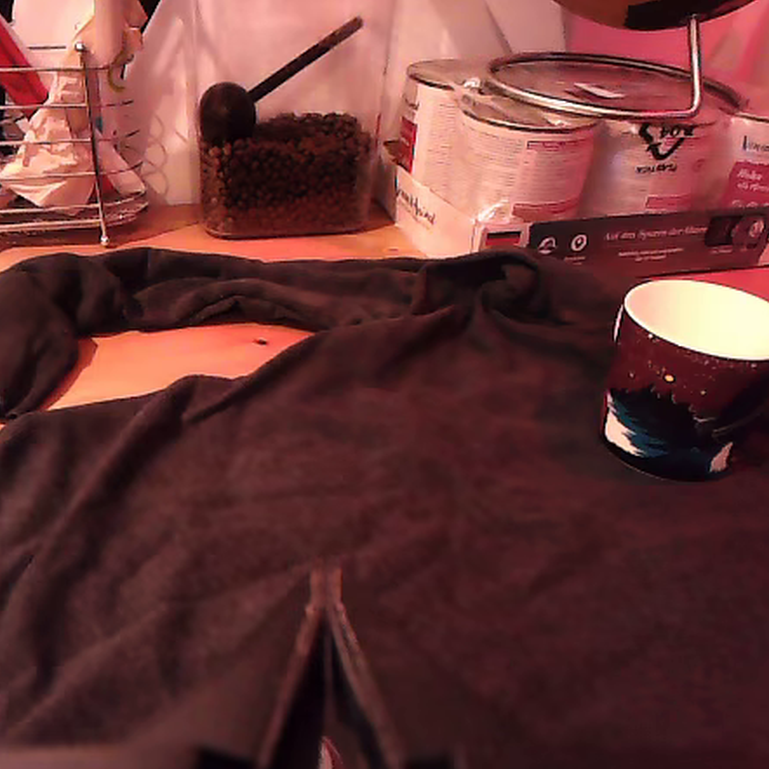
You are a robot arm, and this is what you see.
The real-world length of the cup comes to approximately 107 mm.
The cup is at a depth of 388 mm.
